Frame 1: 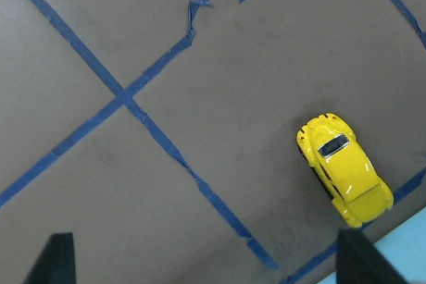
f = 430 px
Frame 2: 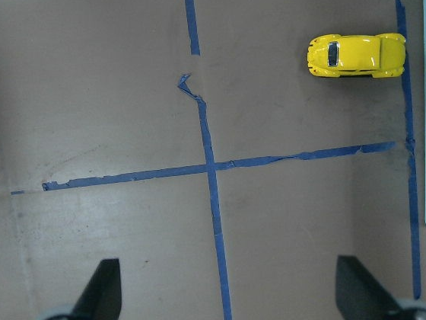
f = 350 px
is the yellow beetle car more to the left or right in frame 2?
Right
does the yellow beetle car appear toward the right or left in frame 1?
Right
